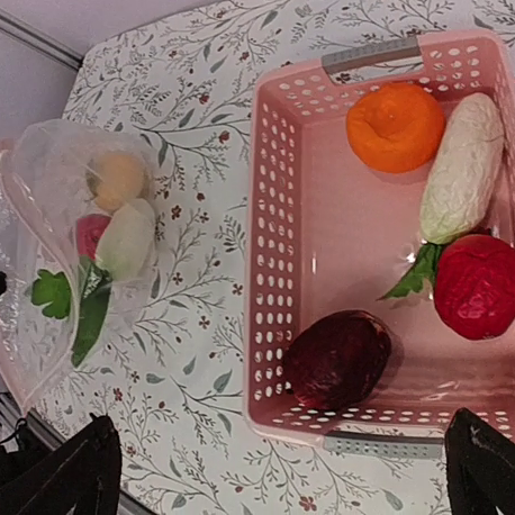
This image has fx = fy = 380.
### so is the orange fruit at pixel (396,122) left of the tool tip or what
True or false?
false

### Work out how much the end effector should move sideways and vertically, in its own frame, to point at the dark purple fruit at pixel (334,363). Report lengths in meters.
0.039 m to the right, then 0.096 m down

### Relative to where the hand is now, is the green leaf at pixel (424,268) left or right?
right

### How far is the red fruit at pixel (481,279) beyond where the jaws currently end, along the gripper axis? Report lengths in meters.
0.126 m

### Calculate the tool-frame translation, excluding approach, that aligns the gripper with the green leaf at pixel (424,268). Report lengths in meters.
0.109 m to the right, then 0.045 m down

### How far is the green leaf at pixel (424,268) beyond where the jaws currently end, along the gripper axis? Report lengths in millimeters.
175 mm

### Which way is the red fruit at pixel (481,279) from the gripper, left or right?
right

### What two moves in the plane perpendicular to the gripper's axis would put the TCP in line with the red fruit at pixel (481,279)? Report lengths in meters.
0.129 m to the right, then 0.027 m down

